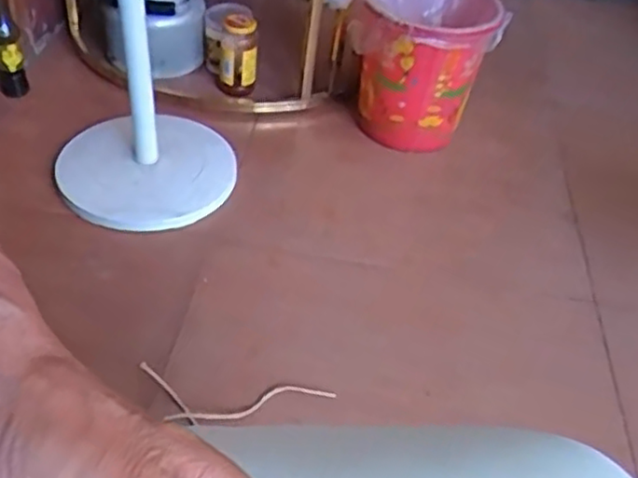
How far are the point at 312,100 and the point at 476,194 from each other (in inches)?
15.14

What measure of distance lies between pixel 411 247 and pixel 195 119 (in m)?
0.485

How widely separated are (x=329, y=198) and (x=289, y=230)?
5.09 inches

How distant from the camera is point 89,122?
121.3cm

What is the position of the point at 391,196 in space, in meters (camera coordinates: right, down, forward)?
(0.129, -0.077, 1.232)

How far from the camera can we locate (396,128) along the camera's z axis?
4.226 feet

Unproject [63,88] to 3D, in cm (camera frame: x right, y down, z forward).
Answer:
(-50.0, -29.6, 131.1)

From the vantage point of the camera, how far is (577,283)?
1070 millimetres

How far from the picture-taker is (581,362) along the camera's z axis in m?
1.015

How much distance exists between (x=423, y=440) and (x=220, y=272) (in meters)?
0.783

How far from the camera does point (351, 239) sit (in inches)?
44.09

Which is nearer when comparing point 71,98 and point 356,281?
point 356,281

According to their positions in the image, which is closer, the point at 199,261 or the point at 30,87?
the point at 199,261

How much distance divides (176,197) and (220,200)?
0.233ft

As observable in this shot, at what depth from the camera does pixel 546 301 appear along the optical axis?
1.061m

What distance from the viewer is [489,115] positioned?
1.402 m

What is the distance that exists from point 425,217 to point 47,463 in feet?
3.427

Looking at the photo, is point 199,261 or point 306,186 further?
point 306,186

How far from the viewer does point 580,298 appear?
3.456 feet

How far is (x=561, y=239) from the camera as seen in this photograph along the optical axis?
3.698 feet

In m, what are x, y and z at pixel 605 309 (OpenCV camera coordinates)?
(0.431, 0.106, 1.056)
